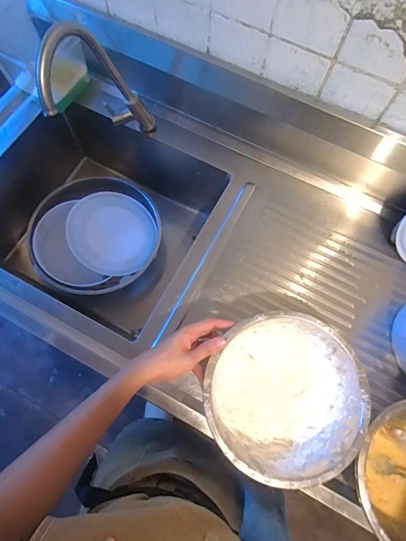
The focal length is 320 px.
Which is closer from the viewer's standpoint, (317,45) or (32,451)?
(32,451)

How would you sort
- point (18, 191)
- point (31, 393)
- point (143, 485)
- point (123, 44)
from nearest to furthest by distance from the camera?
point (143, 485) < point (123, 44) < point (18, 191) < point (31, 393)

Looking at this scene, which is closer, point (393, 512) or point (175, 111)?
point (393, 512)

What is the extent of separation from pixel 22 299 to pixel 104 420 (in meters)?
0.306

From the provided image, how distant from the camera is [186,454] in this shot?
522 millimetres

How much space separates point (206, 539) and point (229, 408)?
0.674 feet

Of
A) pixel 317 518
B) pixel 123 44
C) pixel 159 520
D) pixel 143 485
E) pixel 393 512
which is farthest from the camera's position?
pixel 317 518

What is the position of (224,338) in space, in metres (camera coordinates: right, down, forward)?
(0.032, 0.102, 0.480)

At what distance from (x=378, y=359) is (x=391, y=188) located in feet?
1.114

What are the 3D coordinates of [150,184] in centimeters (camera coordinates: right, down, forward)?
(-15.6, -25.7, 95.6)

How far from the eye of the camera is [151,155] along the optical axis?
0.915m

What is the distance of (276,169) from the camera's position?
0.698m

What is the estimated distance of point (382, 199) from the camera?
26.00 inches

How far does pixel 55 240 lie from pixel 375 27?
73.8cm

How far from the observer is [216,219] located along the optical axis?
0.656 metres

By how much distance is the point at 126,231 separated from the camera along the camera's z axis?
0.781 metres

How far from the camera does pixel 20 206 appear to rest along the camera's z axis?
0.835m

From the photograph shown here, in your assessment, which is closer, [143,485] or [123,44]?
[143,485]

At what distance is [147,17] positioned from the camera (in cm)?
61.2

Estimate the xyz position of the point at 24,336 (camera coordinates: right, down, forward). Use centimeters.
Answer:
(-74.7, 27.5, 134.3)

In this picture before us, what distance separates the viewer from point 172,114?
0.722 metres

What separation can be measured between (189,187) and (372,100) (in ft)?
1.485

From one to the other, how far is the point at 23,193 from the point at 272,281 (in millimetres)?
664
